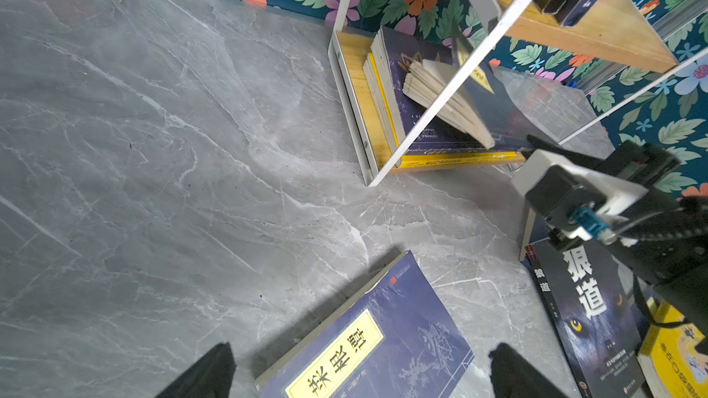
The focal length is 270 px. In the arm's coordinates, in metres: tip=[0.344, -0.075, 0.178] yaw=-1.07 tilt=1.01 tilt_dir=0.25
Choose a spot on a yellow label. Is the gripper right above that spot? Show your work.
Yellow label: at (314, 385)
Where the gripper would land: (295, 362)
Offset right in the image ≈ 0.018 m
Offset up in the image ≈ -0.017 m
Image right, in the arm's axes = (cos(yaw), sin(yaw)) = (cos(-1.07), sin(-1.07)) = (0.480, -0.877)
Image up, in the arm's axes = (-sin(yaw), cos(yaw)) = (0.877, 0.480)
Move = offset right · image right + offset up · image up = 0.018 · (0.480, -0.877) + (-0.017) · (0.877, 0.480) = (-0.006, -0.024) m
Goal = tip + move = (0.344, -0.075) + (-0.006, -0.024) = (0.338, -0.099) m
Length of the move = √((-0.006)² + (-0.024)²) = 0.025 m
Lined up (within 0.02 m)? 0.025 ≥ 0.02, so no
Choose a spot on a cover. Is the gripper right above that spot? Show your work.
Cover: at (367, 385)
Where the gripper would land: (295, 362)
Offset right in the image ≈ 0.068 m
Offset up in the image ≈ -0.019 m
Image right, in the arm's axes = (cos(yaw), sin(yaw)) = (cos(-1.07), sin(-1.07)) = (0.480, -0.877)
Image up, in the arm's axes = (-sin(yaw), cos(yaw)) = (0.877, 0.480)
Move = offset right · image right + offset up · image up = 0.068 · (0.480, -0.877) + (-0.019) · (0.877, 0.480) = (0.016, -0.069) m
Goal = tip + move = (0.344, -0.075) + (0.016, -0.069) = (0.360, -0.144) m
Length of the move = √(0.016² + (-0.069)²) = 0.071 m
Lined up (within 0.02 m)? 0.071 ≥ 0.02, so no
